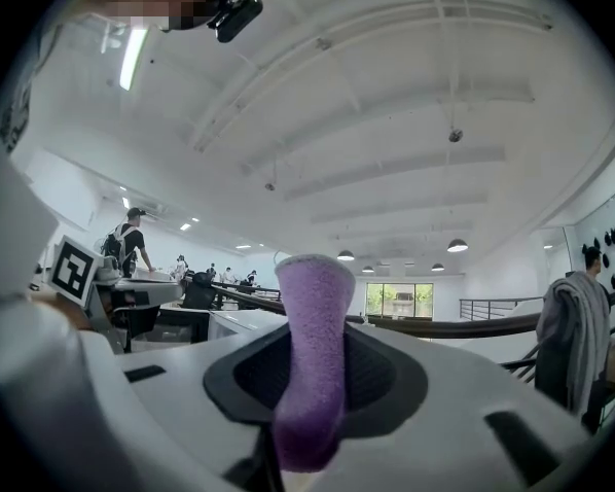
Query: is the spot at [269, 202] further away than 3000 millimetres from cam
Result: yep
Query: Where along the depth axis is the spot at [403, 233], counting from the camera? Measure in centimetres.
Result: 457.4 centimetres
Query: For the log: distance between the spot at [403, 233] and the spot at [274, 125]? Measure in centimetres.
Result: 472.7 centimetres
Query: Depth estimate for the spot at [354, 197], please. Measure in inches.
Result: 152.5 inches
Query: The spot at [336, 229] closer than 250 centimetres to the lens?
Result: nope
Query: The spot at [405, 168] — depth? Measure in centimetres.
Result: 262.2 centimetres
